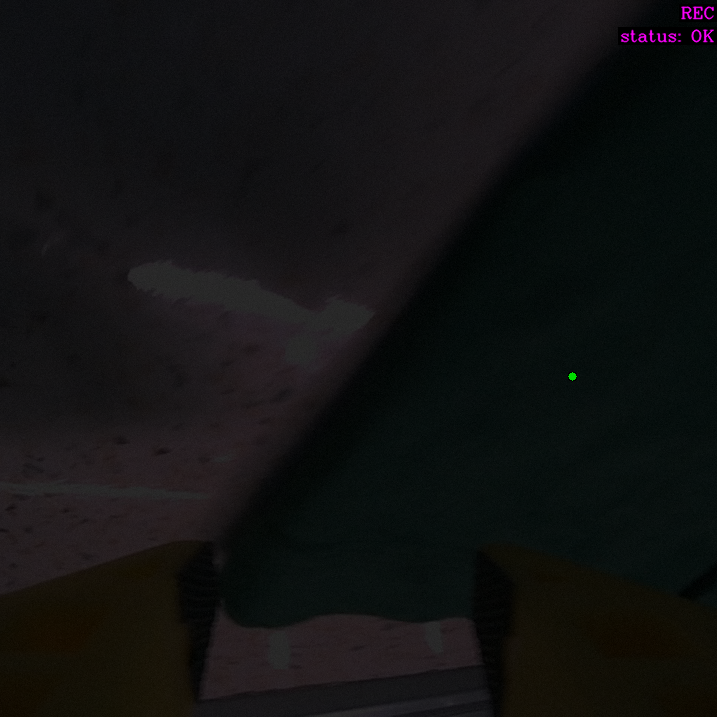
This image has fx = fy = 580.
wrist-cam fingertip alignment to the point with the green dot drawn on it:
2 inches to the right; 0 inches up
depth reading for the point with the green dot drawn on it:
5 inches
